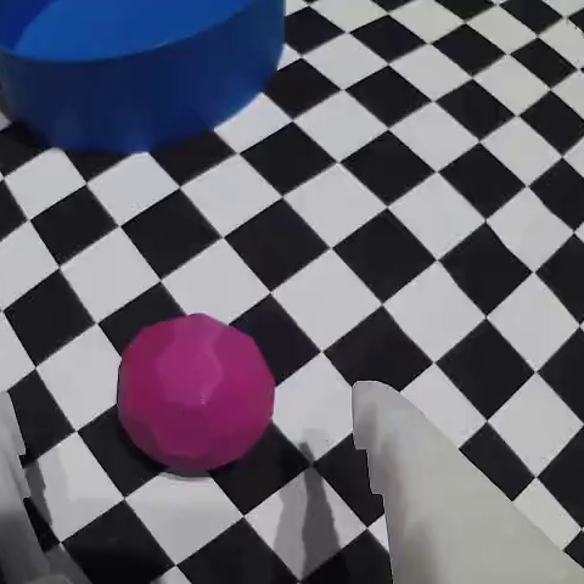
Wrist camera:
[request] To grasp the small faceted magenta-pink ball, what opening width is needed? Answer in centimeters.
[reply] 3.3 centimetres
[request] which is deeper the round blue shallow box or the small faceted magenta-pink ball
[reply] the round blue shallow box
